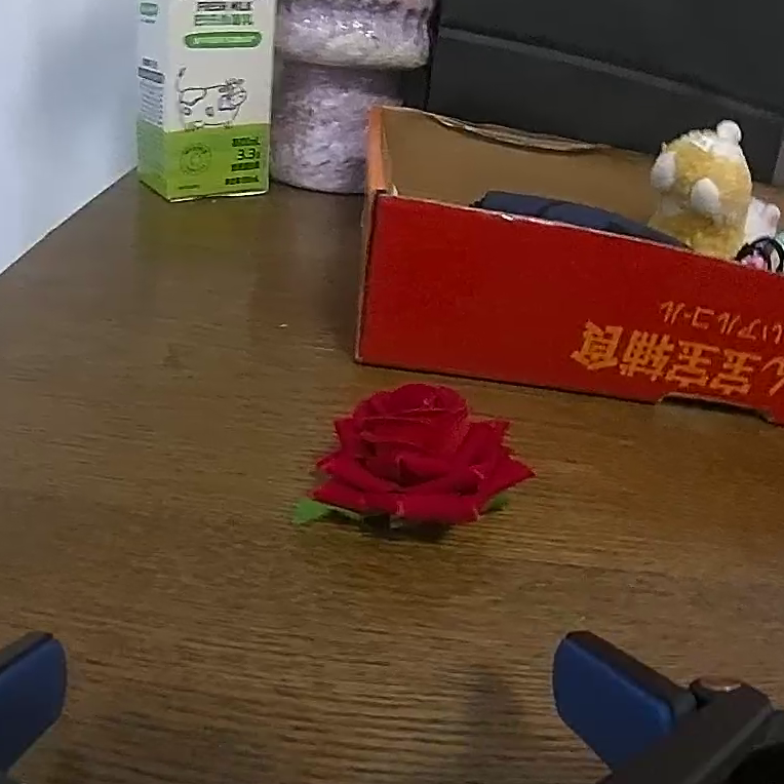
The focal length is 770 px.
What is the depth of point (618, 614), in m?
0.202
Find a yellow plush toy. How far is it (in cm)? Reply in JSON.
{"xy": [701, 171], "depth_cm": 35.7}
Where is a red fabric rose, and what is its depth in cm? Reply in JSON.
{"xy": [416, 459], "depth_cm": 20.2}
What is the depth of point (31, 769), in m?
0.149
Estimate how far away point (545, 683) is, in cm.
18.0
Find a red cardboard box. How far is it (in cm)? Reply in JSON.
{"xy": [472, 292], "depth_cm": 28.0}
